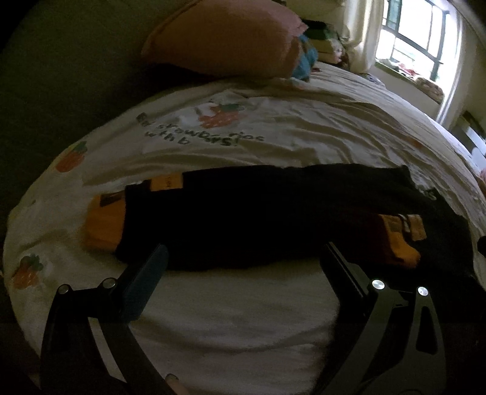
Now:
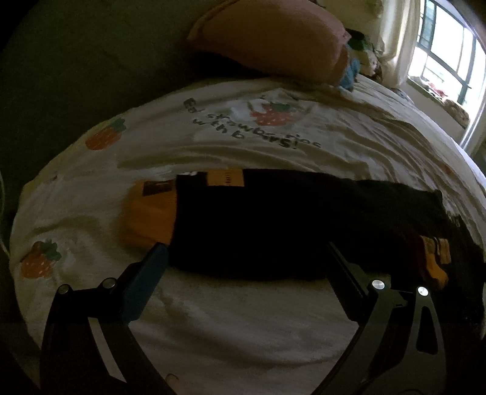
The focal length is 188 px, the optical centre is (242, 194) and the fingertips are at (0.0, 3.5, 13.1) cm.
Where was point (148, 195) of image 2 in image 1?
[104, 206]
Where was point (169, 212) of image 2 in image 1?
[120, 219]
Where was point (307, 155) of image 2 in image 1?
[247, 150]
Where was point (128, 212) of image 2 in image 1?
[89, 223]
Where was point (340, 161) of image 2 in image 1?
[285, 150]
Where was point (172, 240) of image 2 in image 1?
[121, 241]
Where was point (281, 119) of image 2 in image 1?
[228, 119]
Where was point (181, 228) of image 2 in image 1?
[128, 230]
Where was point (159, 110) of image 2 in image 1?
[116, 128]
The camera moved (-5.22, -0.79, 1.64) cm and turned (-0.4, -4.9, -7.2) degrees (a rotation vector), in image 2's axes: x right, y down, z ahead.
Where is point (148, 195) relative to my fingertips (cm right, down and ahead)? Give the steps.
Same point in image 1: (104, 206)
Lens distortion: too large to triangulate
Estimated depth ≈ 17.2 cm
Right of the camera ≈ -9.4 cm
Down from the camera ≈ 0.1 cm
Offset = (right, down, depth) - fingertips = (-9.4, 0.1, 17.2) - (0.0, 3.5, 13.1) = (-9.4, -3.4, 4.1) cm
Between the fingers? no
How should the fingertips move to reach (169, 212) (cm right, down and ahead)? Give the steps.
Same point in image 1: (120, 219)
Lens distortion: too large to triangulate
Estimated depth ≈ 16.3 cm
Right of the camera ≈ -6.7 cm
Down from the camera ≈ 1.7 cm
Offset = (right, down, depth) - fingertips = (-6.7, 1.7, 16.3) - (0.0, 3.5, 13.1) = (-6.7, -1.8, 3.2) cm
Between the fingers? no
